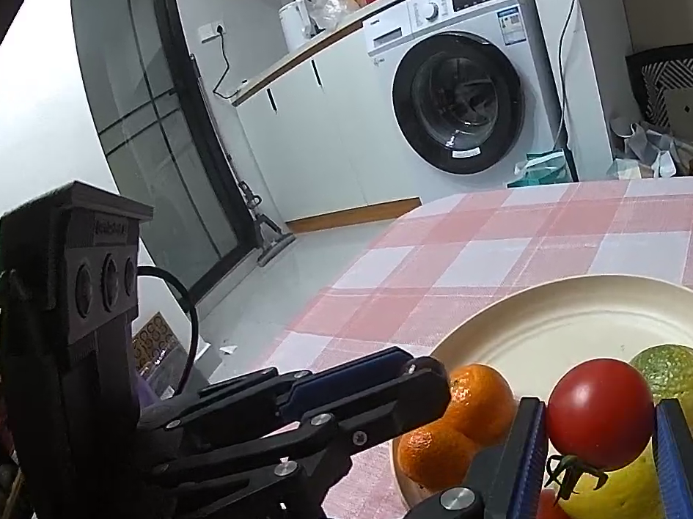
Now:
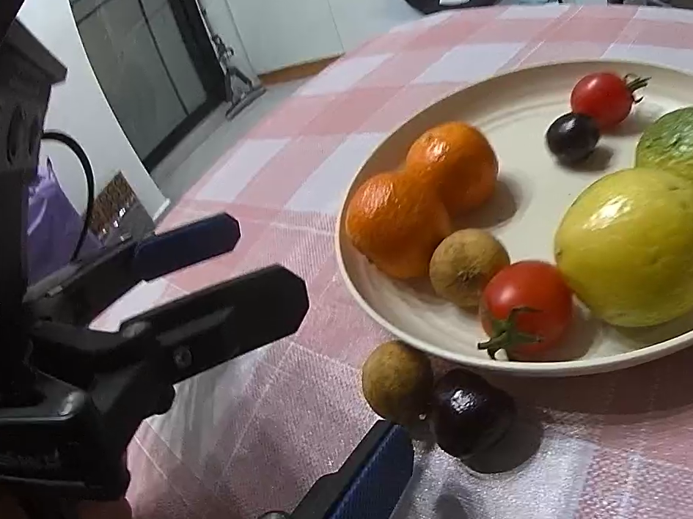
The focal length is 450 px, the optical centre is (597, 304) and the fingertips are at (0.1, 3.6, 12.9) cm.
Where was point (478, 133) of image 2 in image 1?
[493, 371]
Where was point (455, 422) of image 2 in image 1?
out of view
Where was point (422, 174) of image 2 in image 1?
[453, 418]
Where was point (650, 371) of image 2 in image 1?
out of view
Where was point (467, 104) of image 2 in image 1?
[483, 326]
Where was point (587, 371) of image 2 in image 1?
out of view
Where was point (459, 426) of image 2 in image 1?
out of view
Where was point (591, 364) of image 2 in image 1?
out of view
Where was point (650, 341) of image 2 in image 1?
out of view
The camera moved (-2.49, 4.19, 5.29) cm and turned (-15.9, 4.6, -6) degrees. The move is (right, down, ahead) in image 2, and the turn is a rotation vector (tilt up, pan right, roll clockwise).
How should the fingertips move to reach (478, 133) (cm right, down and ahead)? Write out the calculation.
In image 1: (493, 371)
Lens distortion: too large to triangulate
Estimated depth ≈ 18.9 cm
Right of the camera ≈ -5.4 cm
Down from the camera ≈ -7.7 cm
Offset = (right, down, depth) − fingertips = (-5.4, -7.7, 18.9) − (0.1, 3.6, 12.9) = (-5.5, -11.3, 6.0) cm
Between the fingers? no
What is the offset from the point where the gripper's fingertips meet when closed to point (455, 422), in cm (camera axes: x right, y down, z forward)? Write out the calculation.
In image 1: out of view, so can't triangulate
Estimated depth ≈ 12.9 cm
Right of the camera ≈ -4.3 cm
Down from the camera ≈ 3.6 cm
Offset = (right, down, depth) − fingertips = (-4.3, 3.6, 12.9) − (0.1, 3.6, 12.9) = (-4.4, 0.0, 0.0) cm
Between the fingers? maybe
